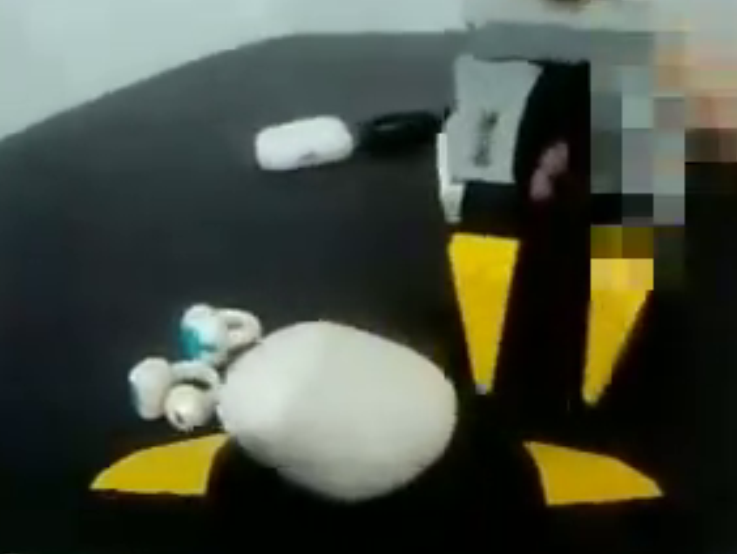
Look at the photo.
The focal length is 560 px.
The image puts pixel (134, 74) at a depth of 65.7 centimeters.
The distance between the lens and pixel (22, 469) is 14.2 centimeters.
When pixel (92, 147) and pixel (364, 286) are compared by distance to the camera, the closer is pixel (364, 286).
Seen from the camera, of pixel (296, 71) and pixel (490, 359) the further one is pixel (296, 71).
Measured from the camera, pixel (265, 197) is 29.4 centimeters away.
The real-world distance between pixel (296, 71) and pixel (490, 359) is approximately 50.2 centimeters.
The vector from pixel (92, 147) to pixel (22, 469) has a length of 34.9 centimeters.
